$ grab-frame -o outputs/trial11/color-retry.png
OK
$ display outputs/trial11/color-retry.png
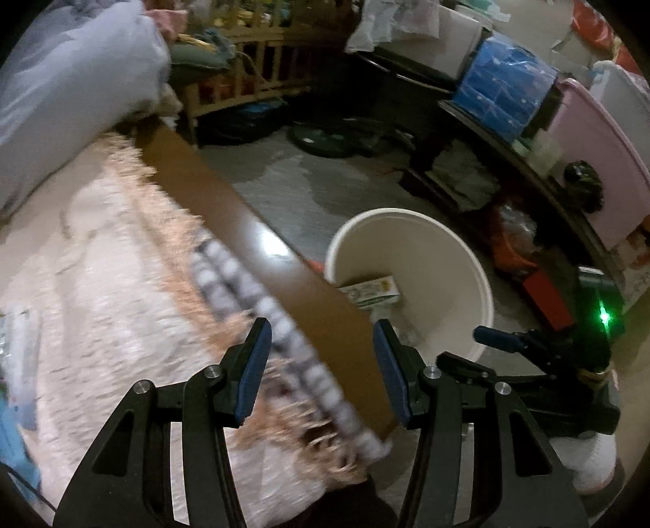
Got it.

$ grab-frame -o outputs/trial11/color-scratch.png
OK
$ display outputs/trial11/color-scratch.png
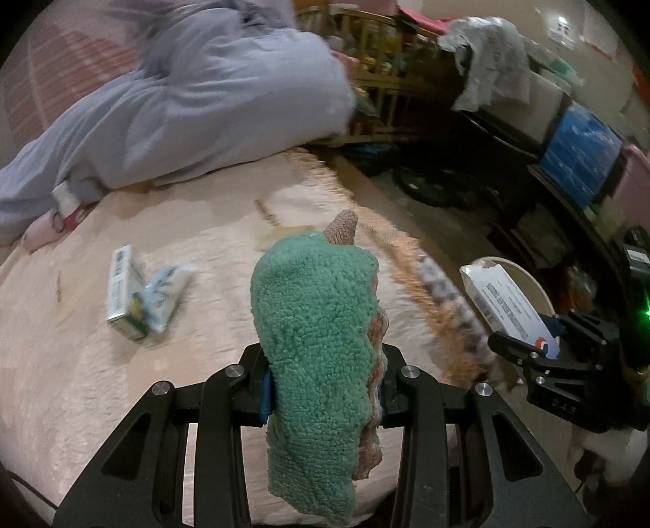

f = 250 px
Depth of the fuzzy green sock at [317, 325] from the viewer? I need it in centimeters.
8
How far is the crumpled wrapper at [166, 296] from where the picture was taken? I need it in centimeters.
23
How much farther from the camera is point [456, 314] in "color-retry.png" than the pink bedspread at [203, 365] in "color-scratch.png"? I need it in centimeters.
19
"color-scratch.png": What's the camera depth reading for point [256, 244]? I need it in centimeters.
29
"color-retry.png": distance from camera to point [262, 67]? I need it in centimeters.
74
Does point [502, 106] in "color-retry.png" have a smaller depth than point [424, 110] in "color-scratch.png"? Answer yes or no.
Yes.
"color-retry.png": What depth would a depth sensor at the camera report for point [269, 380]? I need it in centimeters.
13
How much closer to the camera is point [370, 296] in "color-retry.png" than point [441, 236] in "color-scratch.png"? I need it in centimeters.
51
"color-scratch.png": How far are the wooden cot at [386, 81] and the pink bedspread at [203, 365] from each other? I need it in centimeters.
114
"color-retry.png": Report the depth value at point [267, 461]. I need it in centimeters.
11
